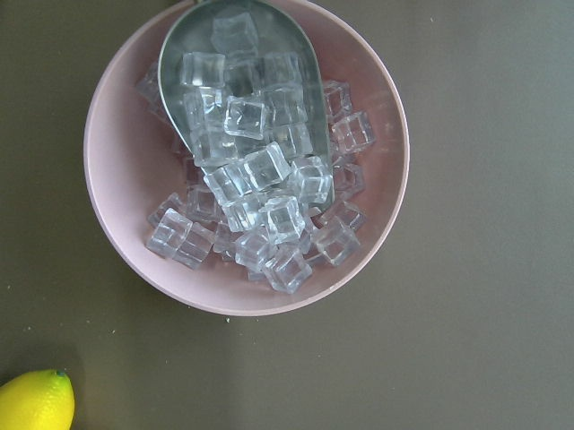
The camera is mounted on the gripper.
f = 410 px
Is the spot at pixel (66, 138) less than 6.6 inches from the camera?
no

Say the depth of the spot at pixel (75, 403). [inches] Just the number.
14.2

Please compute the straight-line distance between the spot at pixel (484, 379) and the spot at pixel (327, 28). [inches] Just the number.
12.5

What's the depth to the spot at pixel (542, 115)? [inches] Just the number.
13.9

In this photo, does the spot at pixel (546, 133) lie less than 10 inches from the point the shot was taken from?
no

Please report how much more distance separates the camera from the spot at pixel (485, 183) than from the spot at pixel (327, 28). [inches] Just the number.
3.9

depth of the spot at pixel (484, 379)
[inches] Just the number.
14.3

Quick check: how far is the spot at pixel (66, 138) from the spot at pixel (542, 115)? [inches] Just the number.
16.0

